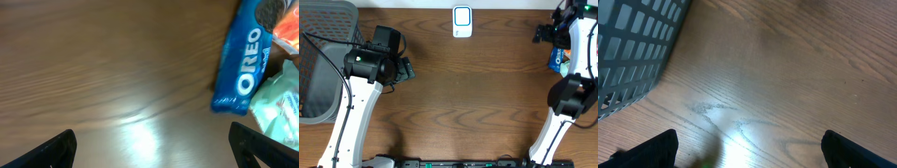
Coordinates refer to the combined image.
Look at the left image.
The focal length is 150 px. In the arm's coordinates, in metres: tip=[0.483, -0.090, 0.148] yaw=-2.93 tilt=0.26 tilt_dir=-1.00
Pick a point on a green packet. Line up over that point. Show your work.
Green packet: pixel (280, 109)
Going straight down, the gripper lands at: (157, 88)
Error right in the image ≈ 0.161 m
Error up in the image ≈ -0.016 m
Image right, in the arm's axes = (cos(yaw), sin(yaw)) = (cos(-2.93), sin(-2.93)) = (-0.978, -0.210)
Image up, in the arm's axes = (-sin(yaw), cos(yaw)) = (0.210, -0.978)
Move = error right · image right + error up · image up = 0.161 · (-0.978, -0.210) + (-0.016) · (0.210, -0.978) = (-0.161, -0.018) m
Target = tip + move = (0.483, -0.090) + (-0.161, -0.018) = (0.322, -0.108) m
Distance to move = √((-0.161)² + (-0.018)²) = 0.162 m
Already lined up (within 0.02 m)? 0.162 ≥ 0.02, so no
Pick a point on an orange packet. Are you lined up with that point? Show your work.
Orange packet: pixel (289, 23)
Going straight down, the gripper lands at: (157, 88)
Error right in the image ≈ 0.152 m
Error up in the image ≈ 0.090 m
Image right, in the arm's axes = (cos(yaw), sin(yaw)) = (cos(-2.93), sin(-2.93)) = (-0.978, -0.210)
Image up, in the arm's axes = (-sin(yaw), cos(yaw)) = (0.210, -0.978)
Move = error right · image right + error up · image up = 0.152 · (-0.978, -0.210) + 0.090 · (0.210, -0.978) = (-0.130, -0.120) m
Target = tip + move = (0.483, -0.090) + (-0.130, -0.120) = (0.353, -0.210) m
Distance to move = √((-0.130)² + (-0.120)²) = 0.177 m
Lined up (within 0.02 m)? 0.177 ≥ 0.02, so no
